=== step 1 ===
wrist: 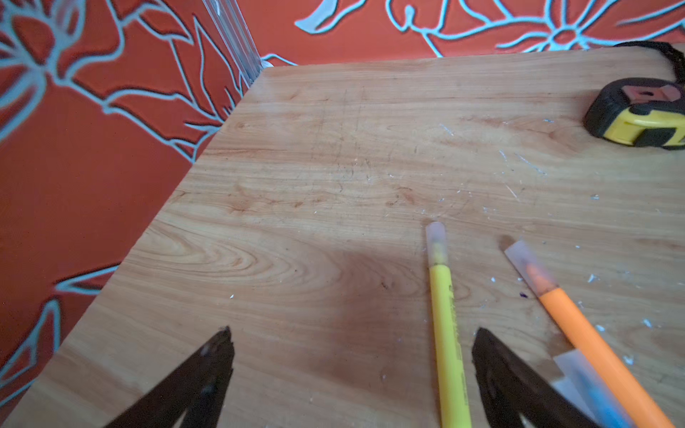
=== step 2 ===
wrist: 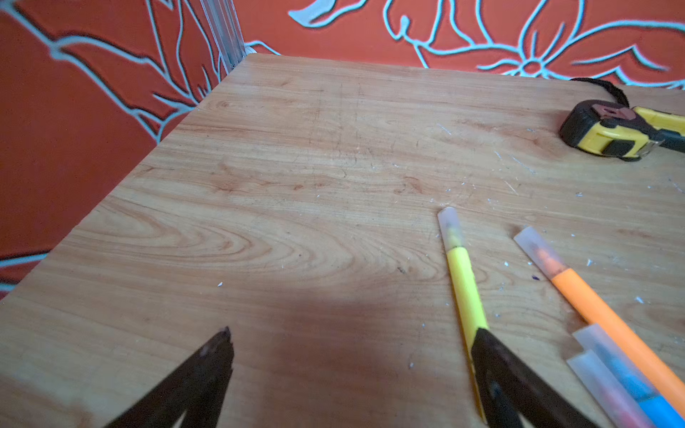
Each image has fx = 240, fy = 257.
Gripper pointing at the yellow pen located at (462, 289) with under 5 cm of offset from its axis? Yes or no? No.
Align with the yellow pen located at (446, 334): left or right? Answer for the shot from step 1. Right.
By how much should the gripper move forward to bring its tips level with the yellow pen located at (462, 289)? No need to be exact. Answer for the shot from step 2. 6 cm.
